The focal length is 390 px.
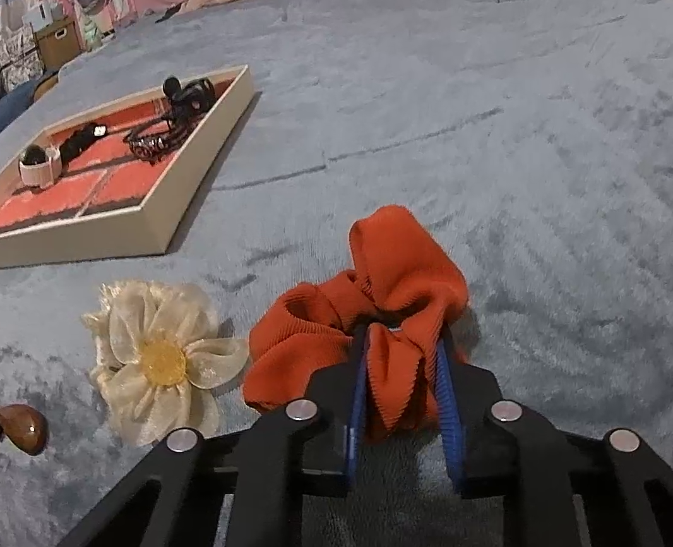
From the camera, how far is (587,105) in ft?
0.741

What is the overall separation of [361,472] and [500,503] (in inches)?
1.89

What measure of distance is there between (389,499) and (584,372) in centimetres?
8.7

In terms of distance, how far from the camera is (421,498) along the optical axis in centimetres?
11.1

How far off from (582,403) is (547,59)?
1.098 ft

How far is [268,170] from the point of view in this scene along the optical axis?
265mm

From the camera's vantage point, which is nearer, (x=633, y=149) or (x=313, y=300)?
(x=313, y=300)

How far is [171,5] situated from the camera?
1418mm

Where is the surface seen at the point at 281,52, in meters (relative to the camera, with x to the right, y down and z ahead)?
(-0.087, -0.304, 0.482)

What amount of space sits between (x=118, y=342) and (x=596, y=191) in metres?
0.248

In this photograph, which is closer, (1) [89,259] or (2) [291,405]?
(2) [291,405]

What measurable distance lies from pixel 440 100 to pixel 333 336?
0.851 ft

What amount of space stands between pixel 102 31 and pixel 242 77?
2.105 meters

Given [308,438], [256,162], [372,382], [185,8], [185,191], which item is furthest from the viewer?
[185,8]

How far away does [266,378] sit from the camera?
0.107 m

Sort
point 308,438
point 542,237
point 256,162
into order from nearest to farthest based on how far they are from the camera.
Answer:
point 308,438
point 542,237
point 256,162

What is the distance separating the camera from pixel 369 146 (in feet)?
0.855

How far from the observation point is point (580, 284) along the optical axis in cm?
14.8

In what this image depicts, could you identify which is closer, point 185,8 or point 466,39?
point 466,39

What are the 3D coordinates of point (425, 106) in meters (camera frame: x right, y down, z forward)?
(0.070, -0.136, 0.292)

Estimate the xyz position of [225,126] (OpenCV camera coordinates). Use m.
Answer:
(-0.097, -0.121, 0.305)

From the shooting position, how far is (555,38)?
32.2cm

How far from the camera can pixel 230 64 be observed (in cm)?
48.6
